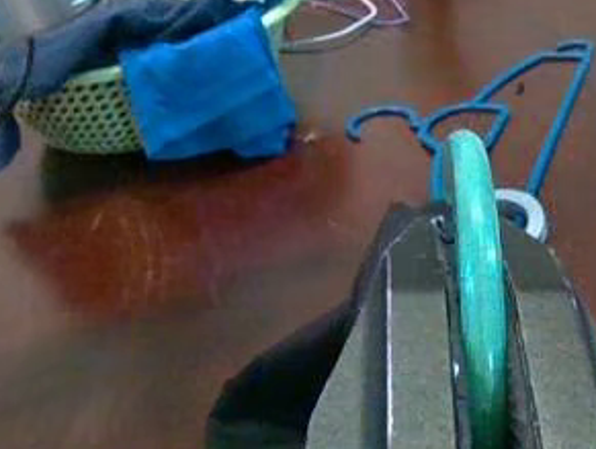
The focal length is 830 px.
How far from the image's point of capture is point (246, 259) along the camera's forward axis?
0.560 meters

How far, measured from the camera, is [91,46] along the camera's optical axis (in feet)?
2.027

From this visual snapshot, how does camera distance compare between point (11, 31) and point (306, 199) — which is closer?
point (11, 31)

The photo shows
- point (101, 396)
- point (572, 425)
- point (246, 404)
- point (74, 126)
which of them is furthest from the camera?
point (74, 126)

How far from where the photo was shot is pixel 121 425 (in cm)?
45.1

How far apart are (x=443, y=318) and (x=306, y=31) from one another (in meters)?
0.808

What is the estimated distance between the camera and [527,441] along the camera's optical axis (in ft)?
0.240

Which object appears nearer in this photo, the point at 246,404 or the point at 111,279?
the point at 246,404

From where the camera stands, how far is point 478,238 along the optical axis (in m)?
0.088

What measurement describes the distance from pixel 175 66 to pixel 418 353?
552 millimetres

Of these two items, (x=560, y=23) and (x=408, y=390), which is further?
(x=560, y=23)

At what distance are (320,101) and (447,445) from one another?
67.0cm

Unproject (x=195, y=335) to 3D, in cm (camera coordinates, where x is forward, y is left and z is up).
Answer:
(50.3, 5.9, -6.3)

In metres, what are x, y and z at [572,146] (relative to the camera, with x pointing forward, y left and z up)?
(0.591, -0.202, 0.058)

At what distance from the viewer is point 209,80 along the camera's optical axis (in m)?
0.614

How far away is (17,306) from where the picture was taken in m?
0.567

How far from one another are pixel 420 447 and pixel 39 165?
696 millimetres

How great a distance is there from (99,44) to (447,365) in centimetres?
58.7

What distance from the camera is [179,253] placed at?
0.584 meters

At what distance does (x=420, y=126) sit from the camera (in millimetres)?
650

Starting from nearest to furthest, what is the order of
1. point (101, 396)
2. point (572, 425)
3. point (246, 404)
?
1. point (572, 425)
2. point (246, 404)
3. point (101, 396)

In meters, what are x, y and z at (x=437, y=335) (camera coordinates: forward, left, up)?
(0.080, -0.013, -0.010)

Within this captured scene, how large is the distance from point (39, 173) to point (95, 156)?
4.5 cm
